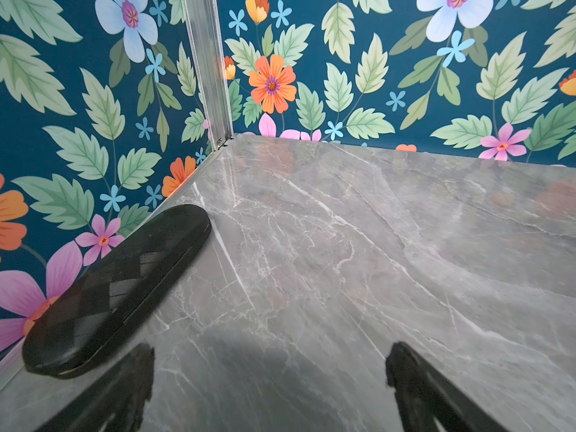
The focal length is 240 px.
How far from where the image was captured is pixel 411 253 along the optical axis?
0.247 metres

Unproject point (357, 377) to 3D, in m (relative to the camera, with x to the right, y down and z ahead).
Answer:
(0.047, 0.103, 0.167)

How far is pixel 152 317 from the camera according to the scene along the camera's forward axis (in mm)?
194

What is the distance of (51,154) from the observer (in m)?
0.219

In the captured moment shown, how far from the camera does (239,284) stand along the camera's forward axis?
218mm

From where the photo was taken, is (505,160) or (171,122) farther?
(505,160)

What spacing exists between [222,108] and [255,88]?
74 millimetres

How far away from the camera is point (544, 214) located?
0.289 m

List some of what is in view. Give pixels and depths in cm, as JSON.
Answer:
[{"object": "black oval hard case", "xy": [117, 292], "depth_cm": 17.2}]

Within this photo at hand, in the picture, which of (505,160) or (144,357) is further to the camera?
(505,160)

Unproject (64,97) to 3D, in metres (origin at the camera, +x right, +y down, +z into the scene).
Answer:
(-0.217, -0.108, 0.223)

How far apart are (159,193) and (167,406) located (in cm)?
27.7

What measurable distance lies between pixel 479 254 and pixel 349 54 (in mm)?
306

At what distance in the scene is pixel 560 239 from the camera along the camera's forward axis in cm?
26.0

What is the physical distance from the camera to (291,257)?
241 millimetres

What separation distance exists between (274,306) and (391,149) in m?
0.340

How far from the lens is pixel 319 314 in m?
0.198

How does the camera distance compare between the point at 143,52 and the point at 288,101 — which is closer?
the point at 143,52
